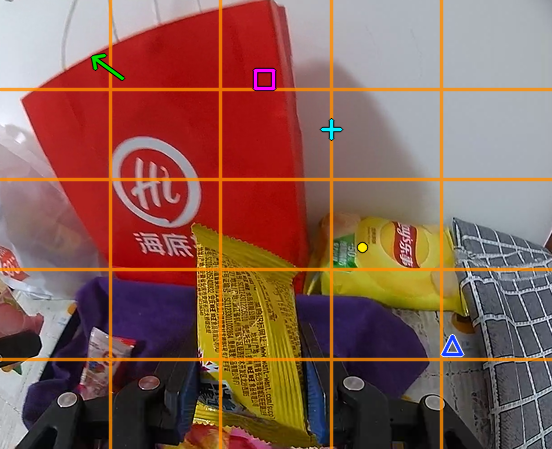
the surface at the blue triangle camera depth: 22.5 cm
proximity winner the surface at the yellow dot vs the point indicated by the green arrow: the point indicated by the green arrow
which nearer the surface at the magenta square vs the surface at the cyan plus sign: the surface at the magenta square
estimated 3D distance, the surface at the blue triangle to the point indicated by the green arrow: 39.8 cm
